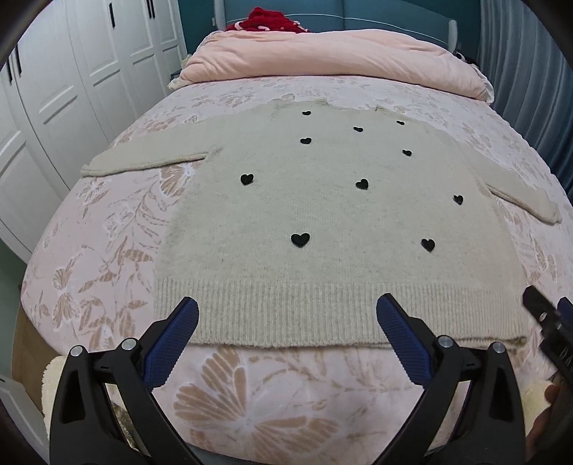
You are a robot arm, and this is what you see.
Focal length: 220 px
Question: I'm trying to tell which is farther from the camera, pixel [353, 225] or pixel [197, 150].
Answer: Pixel [197, 150].

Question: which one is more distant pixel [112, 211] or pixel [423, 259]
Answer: Pixel [112, 211].

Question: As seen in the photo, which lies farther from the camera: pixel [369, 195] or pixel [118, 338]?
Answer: Pixel [369, 195].

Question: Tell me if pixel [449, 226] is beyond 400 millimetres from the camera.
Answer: No.

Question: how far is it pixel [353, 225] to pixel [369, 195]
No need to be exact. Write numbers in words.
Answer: Sixty-one millimetres.

